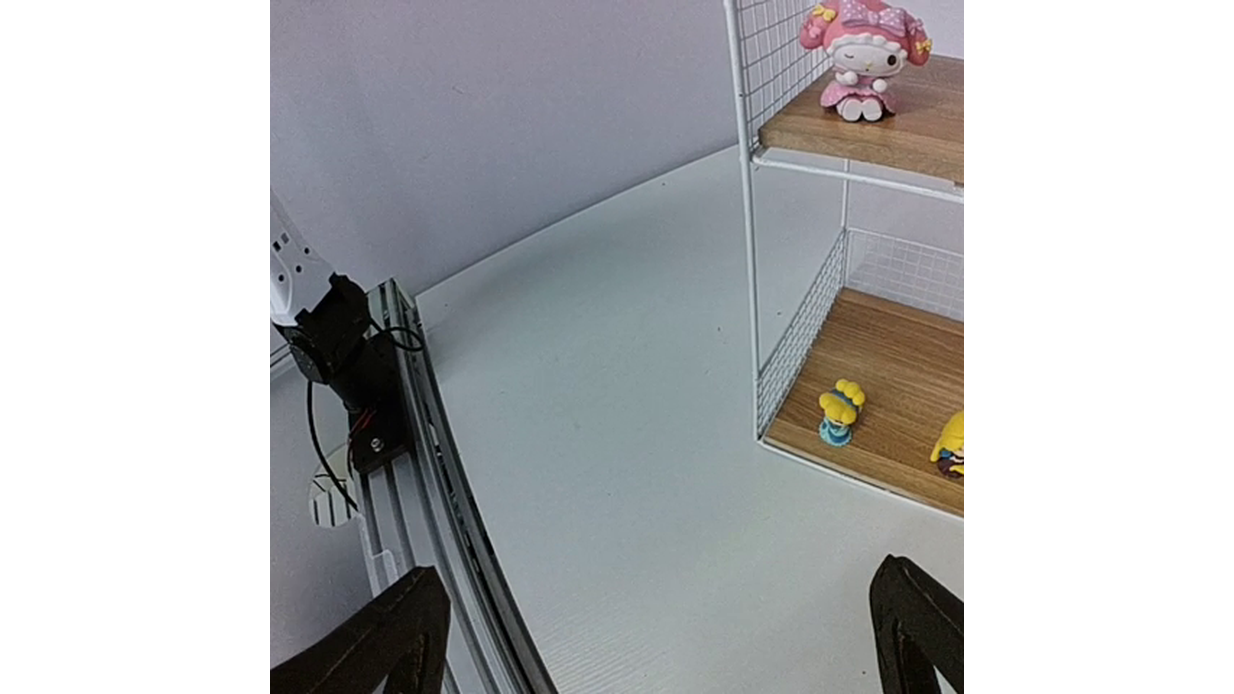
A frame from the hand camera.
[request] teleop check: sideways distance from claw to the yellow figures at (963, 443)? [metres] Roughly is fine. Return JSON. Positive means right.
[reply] {"right_m": 0.20}
